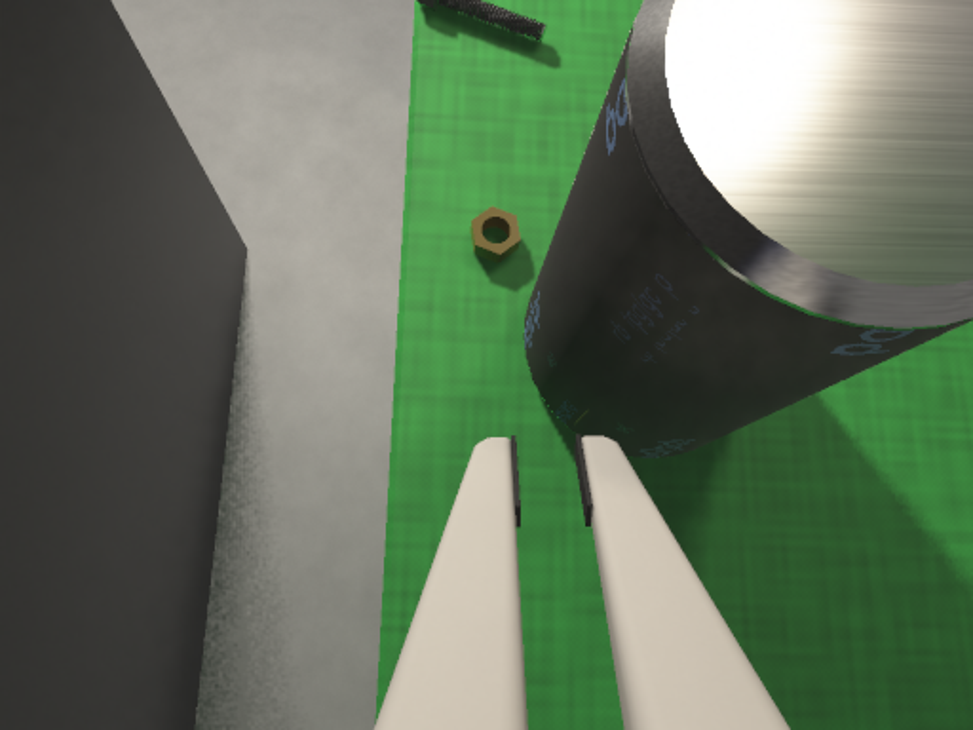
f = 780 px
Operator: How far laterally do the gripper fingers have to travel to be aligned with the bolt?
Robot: Just about 0.6 cm to the left.
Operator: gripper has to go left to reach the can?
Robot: Nope
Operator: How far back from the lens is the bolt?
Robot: The depth is 23.6 cm.
